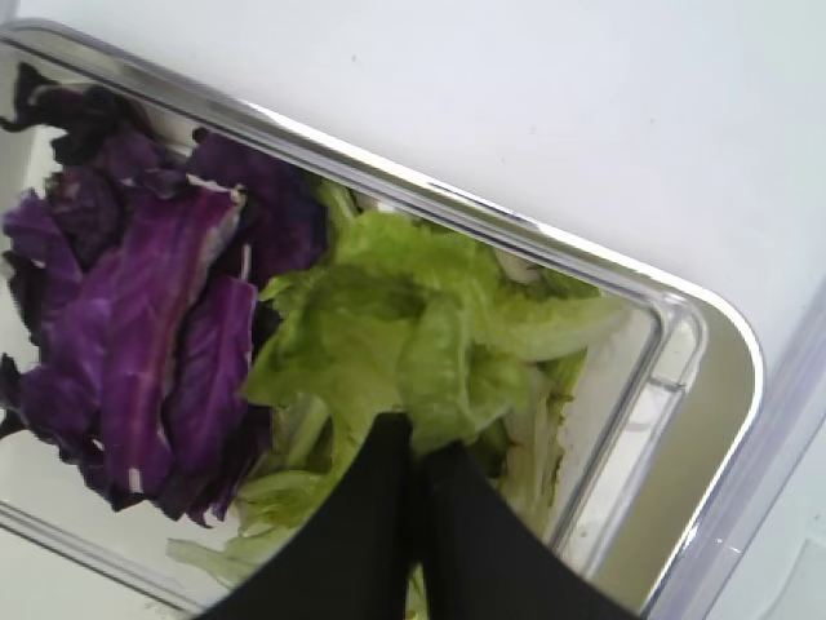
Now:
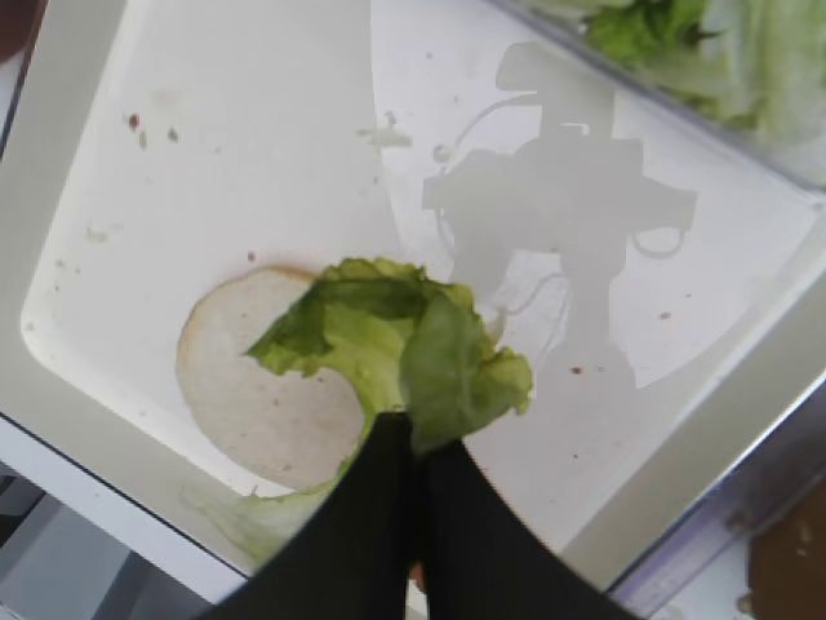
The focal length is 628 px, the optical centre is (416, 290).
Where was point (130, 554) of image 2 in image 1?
out of view
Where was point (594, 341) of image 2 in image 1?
out of view
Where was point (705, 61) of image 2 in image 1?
hidden
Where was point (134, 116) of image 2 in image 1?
out of view
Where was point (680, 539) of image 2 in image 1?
out of view
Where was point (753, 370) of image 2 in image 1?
out of view
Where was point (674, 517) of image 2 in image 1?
out of view
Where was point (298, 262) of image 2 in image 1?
out of view
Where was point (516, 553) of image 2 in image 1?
on the gripper
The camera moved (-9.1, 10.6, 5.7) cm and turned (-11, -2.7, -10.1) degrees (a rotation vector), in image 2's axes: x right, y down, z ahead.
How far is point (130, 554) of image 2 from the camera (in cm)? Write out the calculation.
In image 1: out of view, so can't triangulate
Depth: about 46.6 cm
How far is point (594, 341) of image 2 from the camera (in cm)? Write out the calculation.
In image 1: out of view, so can't triangulate
Depth: about 21.4 cm
